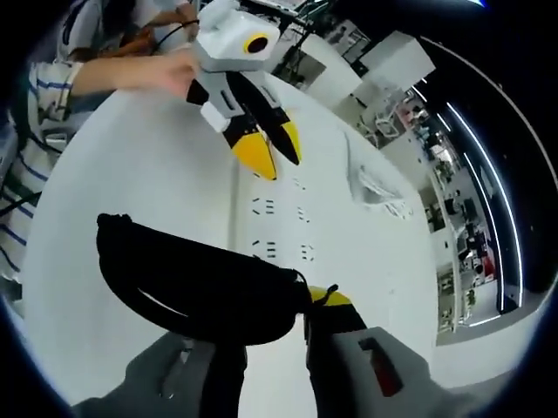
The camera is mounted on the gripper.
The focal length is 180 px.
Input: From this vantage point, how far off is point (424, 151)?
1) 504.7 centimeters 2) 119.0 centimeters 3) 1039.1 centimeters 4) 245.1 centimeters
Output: 4
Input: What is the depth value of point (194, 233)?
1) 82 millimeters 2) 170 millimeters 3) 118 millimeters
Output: 2
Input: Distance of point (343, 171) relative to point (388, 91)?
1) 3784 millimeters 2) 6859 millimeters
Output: 1
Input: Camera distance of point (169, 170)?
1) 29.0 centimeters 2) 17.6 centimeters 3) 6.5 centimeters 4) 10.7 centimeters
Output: 2
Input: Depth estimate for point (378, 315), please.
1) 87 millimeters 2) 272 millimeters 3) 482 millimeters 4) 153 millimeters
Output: 2
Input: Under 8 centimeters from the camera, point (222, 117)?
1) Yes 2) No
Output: 2
